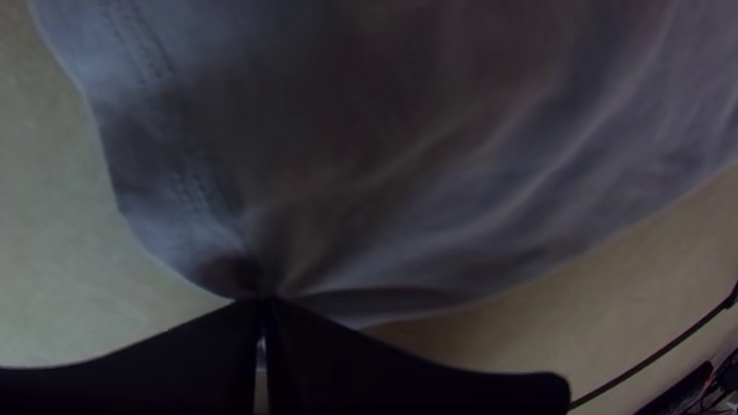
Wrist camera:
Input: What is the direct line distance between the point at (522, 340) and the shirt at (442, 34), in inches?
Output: 5.0
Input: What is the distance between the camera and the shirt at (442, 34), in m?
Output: 0.082
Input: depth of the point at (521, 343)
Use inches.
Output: 6.5
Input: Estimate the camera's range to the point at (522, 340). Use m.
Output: 0.164
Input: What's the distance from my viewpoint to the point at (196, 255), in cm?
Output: 10.0
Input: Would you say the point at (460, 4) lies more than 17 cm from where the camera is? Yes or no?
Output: no
